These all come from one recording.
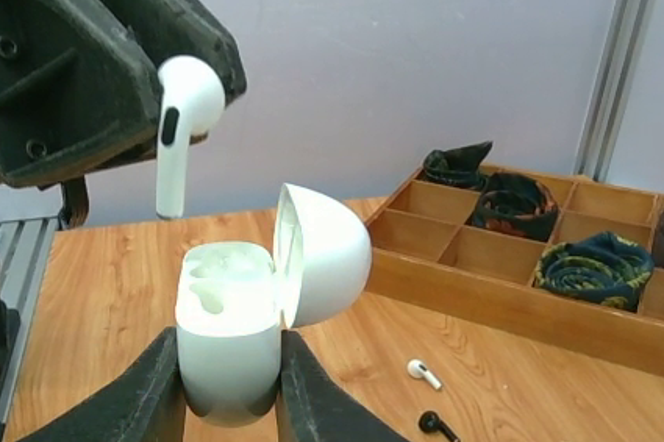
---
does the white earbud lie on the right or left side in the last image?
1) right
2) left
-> 2
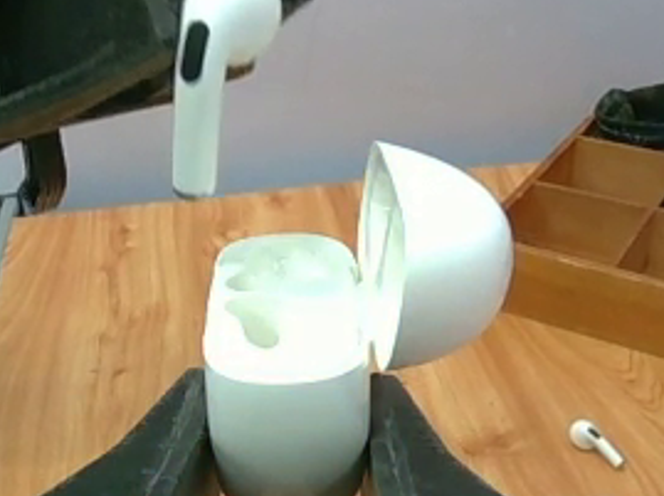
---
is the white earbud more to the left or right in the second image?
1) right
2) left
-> 2
